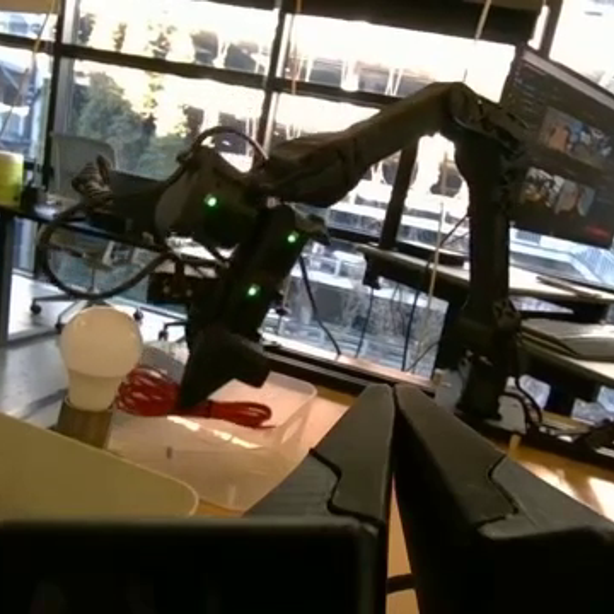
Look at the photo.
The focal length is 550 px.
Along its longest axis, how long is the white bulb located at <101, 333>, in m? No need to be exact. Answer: 0.08
